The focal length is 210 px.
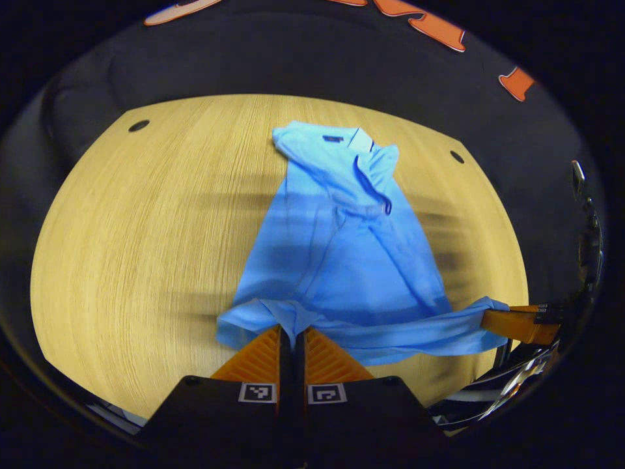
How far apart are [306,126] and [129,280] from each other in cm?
41.3

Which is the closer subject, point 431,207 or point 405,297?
point 405,297

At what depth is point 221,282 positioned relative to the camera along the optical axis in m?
0.21

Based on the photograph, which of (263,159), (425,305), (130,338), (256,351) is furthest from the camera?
(263,159)

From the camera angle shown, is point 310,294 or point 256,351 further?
point 310,294

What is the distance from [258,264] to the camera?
22.2cm

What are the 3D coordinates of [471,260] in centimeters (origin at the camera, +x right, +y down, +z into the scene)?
(27.7, 4.7, 28.1)

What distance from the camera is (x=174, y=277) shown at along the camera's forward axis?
19.4 centimetres

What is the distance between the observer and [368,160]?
1.086 feet

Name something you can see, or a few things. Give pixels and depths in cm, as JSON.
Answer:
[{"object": "light blue shirt", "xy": [345, 247], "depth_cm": 25.2}, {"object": "wooden table", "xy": [136, 228], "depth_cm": 20.8}]

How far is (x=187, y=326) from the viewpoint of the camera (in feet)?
0.57

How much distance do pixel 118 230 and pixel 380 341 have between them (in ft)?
1.19

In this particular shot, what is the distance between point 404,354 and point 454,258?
195 millimetres

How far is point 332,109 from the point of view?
0.44 metres

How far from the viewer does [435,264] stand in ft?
0.87

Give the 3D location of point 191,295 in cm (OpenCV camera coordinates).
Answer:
(-13.0, 7.5, 19.0)

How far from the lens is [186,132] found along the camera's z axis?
0.32 meters

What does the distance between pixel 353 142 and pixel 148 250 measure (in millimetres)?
387
